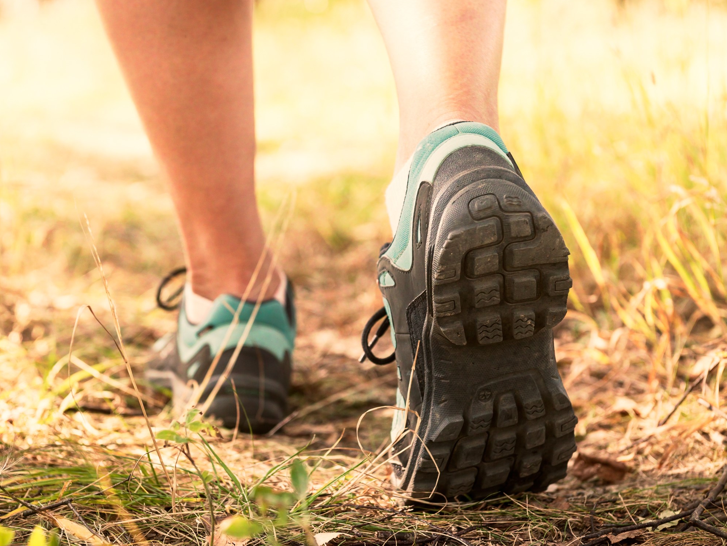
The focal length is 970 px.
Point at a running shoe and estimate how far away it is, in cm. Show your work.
Position in the image: (472, 323)
Edges: (459, 122), (485, 495)
Span in pixels = √((485 − 459)² + (495 − 122)²) = 374 px
True span ≈ 23.0 cm
Depth = focal length × true span ÷ span in pixels = 970 × 23.0 ÷ 374 = 59.7 cm
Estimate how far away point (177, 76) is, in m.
0.764
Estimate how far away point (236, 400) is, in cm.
78.1
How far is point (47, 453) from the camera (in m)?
0.671
